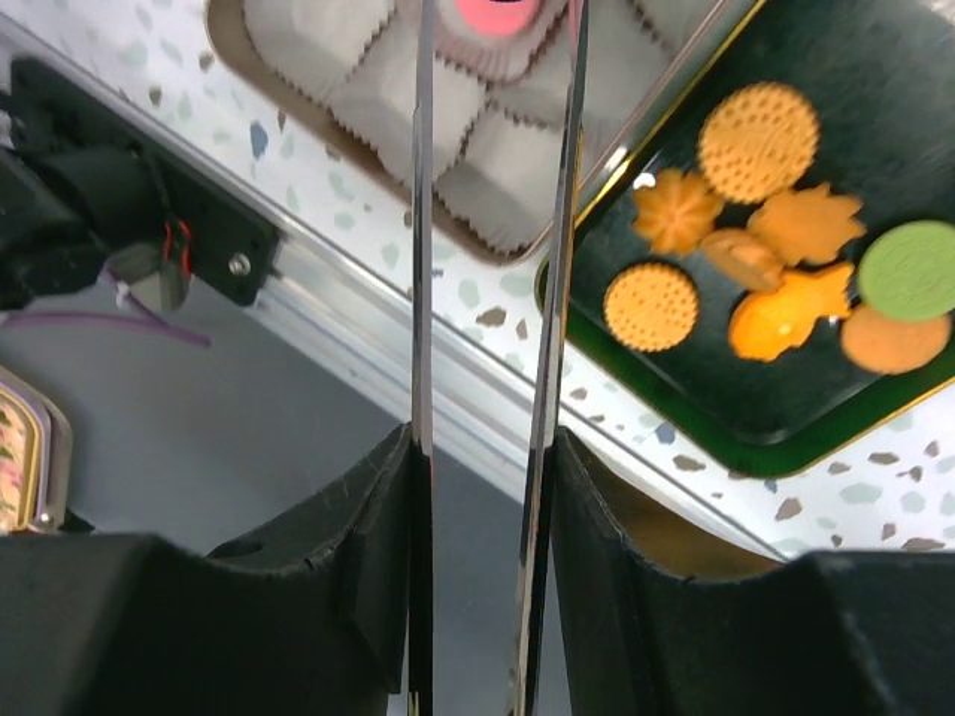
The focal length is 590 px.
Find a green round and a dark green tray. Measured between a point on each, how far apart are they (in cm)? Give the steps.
Green round: at (906, 272), depth: about 25.6 cm
Dark green tray: at (870, 63), depth: about 23.4 cm
Offset in the image plane: about 8.6 cm
Depth offset = 25.6 - 23.4 = 2.2 cm
Distance = sqrt(offset in the image plane^2 + depth offset^2) = sqrt(8.6^2 + 2.2^2) = 8.9 cm
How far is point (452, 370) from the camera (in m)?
0.386
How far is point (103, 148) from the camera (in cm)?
35.4
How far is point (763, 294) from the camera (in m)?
0.280
